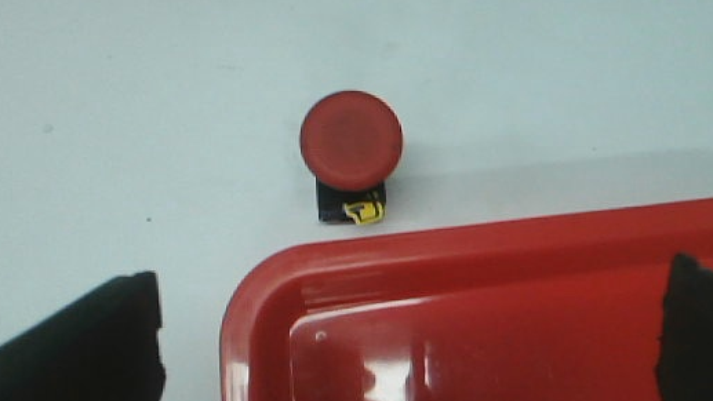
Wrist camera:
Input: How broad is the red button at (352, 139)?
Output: 3.6cm.
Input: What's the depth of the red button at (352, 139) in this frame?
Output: 25.3cm.
